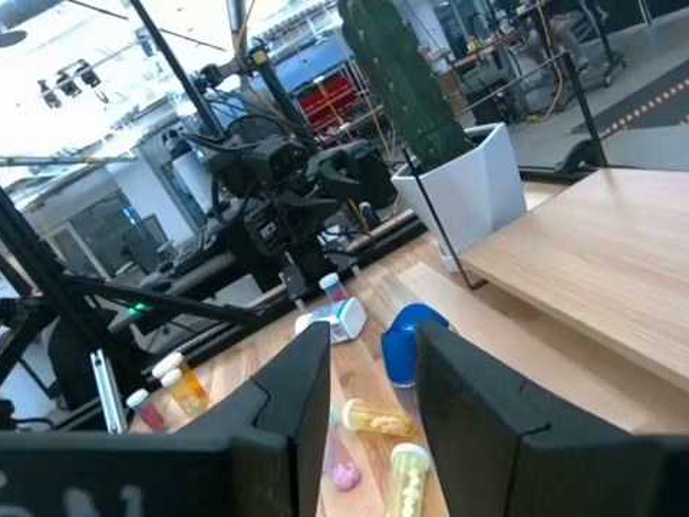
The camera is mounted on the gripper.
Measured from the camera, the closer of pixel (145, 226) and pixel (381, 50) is pixel (381, 50).
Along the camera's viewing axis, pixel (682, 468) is 0.1ft out.
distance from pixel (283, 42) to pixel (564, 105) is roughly 7.5ft
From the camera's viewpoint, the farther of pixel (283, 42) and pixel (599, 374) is pixel (283, 42).
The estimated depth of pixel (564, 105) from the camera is 12.0ft.
